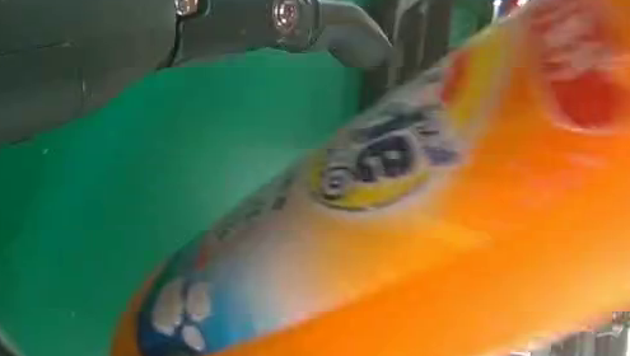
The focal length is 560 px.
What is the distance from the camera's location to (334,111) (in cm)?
78.3

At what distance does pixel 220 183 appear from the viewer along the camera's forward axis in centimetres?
51.7

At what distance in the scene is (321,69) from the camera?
704 mm

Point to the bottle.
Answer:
[480, 204]

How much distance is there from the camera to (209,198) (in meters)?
0.502

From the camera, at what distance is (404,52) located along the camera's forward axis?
0.910 m

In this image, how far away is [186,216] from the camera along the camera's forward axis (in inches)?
18.51

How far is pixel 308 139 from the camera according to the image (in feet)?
2.321
